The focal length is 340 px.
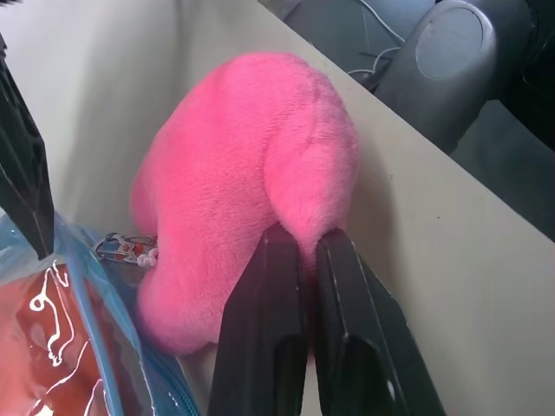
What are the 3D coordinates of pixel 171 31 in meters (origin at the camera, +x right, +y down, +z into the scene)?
(-0.080, -0.134, 0.255)

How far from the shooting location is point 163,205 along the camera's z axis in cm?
11.2

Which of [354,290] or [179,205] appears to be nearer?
[354,290]

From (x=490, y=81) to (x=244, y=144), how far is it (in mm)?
268

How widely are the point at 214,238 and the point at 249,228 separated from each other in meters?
0.011

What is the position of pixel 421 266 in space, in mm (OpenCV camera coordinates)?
(56, 22, 133)

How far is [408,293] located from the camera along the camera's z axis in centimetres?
13.0

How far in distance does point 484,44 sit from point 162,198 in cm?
28.0

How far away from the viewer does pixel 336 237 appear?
0.075m

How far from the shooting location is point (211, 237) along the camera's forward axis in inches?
3.79

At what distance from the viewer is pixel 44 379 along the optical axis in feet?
0.391

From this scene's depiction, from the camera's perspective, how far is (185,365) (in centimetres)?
13.5

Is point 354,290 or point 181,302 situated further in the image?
point 181,302

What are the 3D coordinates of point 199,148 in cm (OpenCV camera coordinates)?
(-2.4, -1.8, 10.4)

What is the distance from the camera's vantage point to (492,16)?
260 millimetres

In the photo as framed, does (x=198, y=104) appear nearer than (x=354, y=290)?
No

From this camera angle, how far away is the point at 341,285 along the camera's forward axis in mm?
66

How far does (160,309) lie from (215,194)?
0.149ft

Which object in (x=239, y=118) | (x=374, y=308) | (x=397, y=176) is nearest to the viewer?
(x=374, y=308)

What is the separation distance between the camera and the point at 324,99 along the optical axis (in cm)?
9.2

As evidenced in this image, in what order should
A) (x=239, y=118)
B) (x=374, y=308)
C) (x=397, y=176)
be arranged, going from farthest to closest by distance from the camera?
(x=397, y=176) → (x=239, y=118) → (x=374, y=308)

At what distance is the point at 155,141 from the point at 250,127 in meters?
0.051
